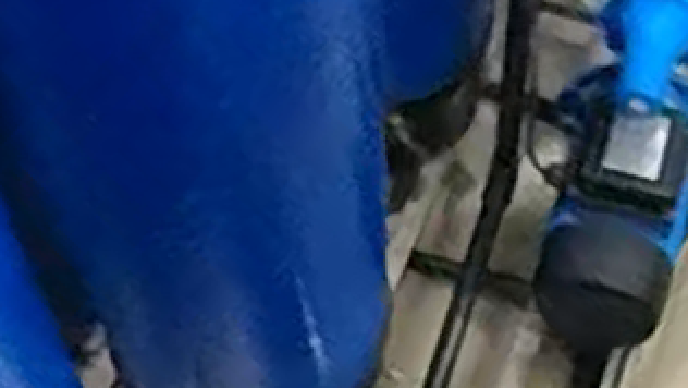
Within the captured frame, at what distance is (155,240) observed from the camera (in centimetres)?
106.3

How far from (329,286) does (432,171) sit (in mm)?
394

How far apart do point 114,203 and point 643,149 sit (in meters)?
0.507

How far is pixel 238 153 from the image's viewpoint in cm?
103.2

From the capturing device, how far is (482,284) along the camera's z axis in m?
1.436

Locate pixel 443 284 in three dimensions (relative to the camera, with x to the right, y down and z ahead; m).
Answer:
(0.108, 0.098, 1.516)

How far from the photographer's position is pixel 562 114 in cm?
142.6

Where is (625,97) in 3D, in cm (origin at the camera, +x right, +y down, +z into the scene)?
(25.2, -8.6, 123.2)

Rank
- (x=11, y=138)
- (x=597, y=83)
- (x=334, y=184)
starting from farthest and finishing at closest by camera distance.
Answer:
(x=597, y=83) > (x=334, y=184) > (x=11, y=138)

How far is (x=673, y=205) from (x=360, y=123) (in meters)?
0.375

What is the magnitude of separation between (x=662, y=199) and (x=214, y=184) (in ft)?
1.499

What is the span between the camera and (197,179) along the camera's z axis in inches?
40.85

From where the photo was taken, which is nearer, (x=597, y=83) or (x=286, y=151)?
(x=286, y=151)

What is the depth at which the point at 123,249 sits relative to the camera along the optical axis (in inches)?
41.83

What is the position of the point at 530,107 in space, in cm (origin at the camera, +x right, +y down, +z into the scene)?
(19.1, -8.8, 142.2)

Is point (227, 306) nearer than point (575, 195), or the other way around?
point (227, 306)

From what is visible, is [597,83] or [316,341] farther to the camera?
[597,83]

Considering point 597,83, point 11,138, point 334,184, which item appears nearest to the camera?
point 11,138

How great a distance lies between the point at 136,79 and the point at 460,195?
656mm

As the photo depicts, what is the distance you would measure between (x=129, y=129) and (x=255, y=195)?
117 mm

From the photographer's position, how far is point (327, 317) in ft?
3.767

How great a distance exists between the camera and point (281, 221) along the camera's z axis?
1.080m

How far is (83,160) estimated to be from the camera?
1.004 m
